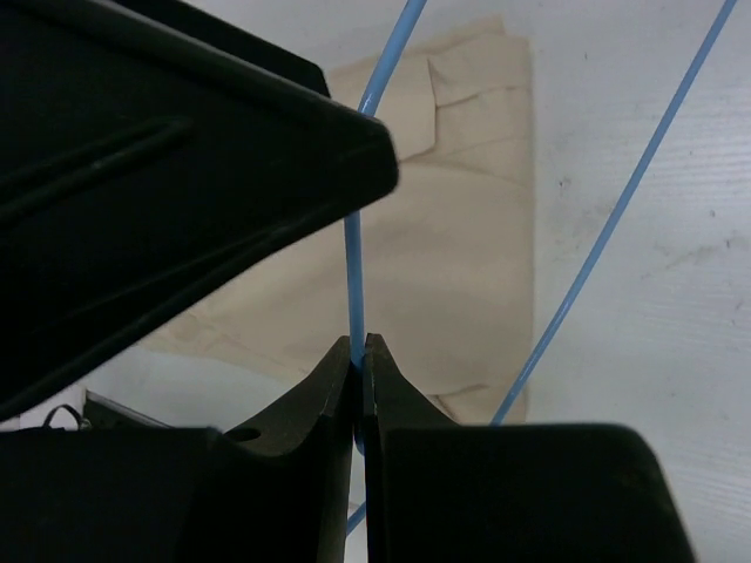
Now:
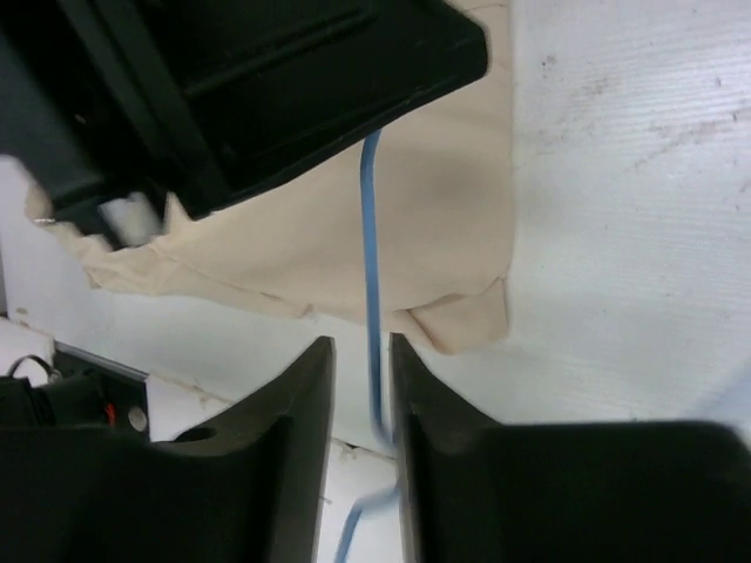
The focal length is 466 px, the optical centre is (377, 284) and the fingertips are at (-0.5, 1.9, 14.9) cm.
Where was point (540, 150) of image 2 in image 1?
[558, 257]
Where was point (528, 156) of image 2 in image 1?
[547, 261]
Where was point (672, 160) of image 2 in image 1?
[675, 276]
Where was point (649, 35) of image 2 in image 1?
[652, 169]
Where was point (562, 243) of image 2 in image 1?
[576, 342]
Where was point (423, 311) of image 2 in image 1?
[450, 397]
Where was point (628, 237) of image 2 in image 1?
[636, 340]
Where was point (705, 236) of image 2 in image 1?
[706, 344]
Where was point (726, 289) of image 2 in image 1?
[726, 393]
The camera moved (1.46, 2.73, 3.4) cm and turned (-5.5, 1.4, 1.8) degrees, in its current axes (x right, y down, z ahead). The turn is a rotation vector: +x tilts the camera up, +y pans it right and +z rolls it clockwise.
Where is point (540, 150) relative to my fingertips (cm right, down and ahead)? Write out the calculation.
In image 1: (558, 257)
Lens distortion: small
Without the rotation = (558, 257) rotated by (5.5, -1.4, -1.8) degrees = (545, 207)
Parallax in y = 207 - 150 = 57 px
Pixels from centre = 207 - 284 = -77 px
Depth = (focal length · move down - pixels from centre · move ahead) / parallax = (466 · 2.73 - (-77) · 3.4) / 57 = (1272.18 - (-261.8)) / 57 = 1533.98 / 57 = 26.9 cm
Right of the camera = (x - centre x) · depth / focal length = (540 - 377) · 26.9 / 466 = 9.4 cm
Down from the camera = (y - centre y) · depth / focal length = (150 - 284) · 26.9 / 466 = -7.7 cm
From the fingertips = (right, down, depth) - fingertips = (9.4, -7.7, 26.9) - (-0.5, 1.9, 14.9) = (9.9, -9.6, 12.0) cm
Between the fingers? no
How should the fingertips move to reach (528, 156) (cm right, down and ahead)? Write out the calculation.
In image 1: (547, 261)
Lens distortion: small
Without the rotation = (547, 261) rotated by (5.5, -1.4, -1.8) degrees = (534, 211)
Parallax in y = 211 - 156 = 55 px
Pixels from centre = 211 - 284 = -73 px
Depth = (focal length · move down - pixels from centre · move ahead) / parallax = (466 · 2.73 - (-73) · 3.4) / 55 = (1272.18 - (-248.2)) / 55 = 1520.38 / 55 = 27.6 cm
Right of the camera = (x - centre x) · depth / focal length = (528 - 377) · 27.6 / 466 = 8.9 cm
Down from the camera = (y - centre y) · depth / focal length = (156 - 284) · 27.6 / 466 = -7.6 cm
From the fingertips = (right, down, depth) - fingertips = (8.9, -7.6, 27.6) - (-0.5, 1.9, 14.9) = (9.4, -9.5, 12.7) cm
Between the fingers? no
